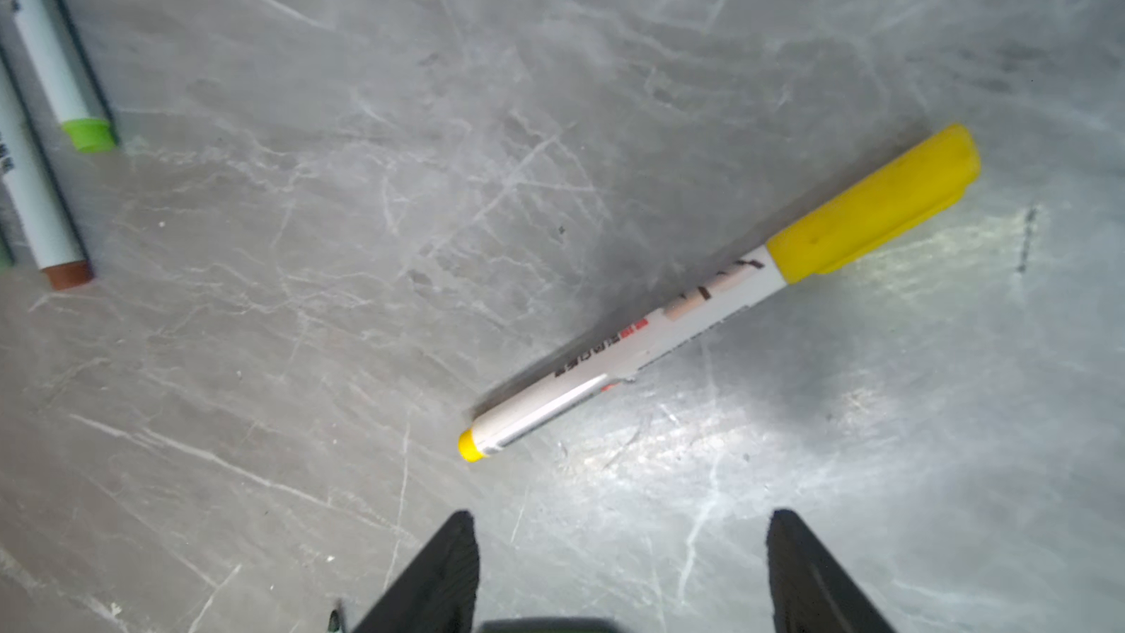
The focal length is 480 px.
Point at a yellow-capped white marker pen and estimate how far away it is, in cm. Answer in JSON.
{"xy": [918, 185], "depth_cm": 9.7}
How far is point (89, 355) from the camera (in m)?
0.183
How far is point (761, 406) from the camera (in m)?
0.123
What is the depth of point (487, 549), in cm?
15.5
